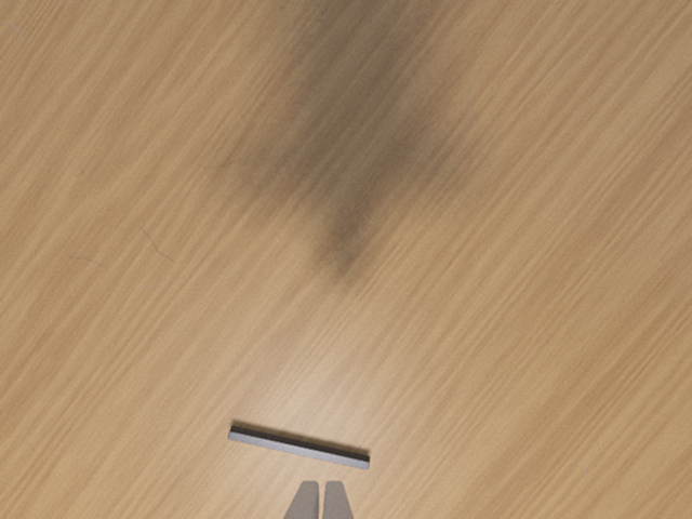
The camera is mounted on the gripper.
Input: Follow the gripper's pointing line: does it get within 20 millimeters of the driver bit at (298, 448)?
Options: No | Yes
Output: No
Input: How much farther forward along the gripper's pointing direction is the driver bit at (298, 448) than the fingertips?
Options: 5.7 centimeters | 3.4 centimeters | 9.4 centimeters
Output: 9.4 centimeters
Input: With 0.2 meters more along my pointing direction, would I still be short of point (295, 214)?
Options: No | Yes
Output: No
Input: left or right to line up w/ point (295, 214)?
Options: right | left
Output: left
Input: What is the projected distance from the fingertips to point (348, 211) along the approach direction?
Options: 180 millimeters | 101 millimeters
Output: 101 millimeters
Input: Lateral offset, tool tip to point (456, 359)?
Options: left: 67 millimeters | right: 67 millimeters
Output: right: 67 millimeters
